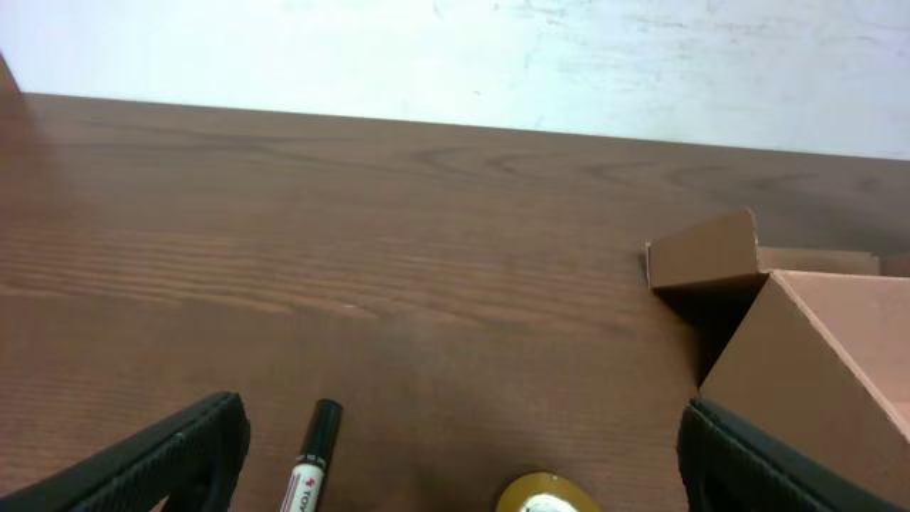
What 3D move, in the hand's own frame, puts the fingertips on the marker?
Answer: Left by 7.2cm, down by 12.1cm, forward by 9.1cm.
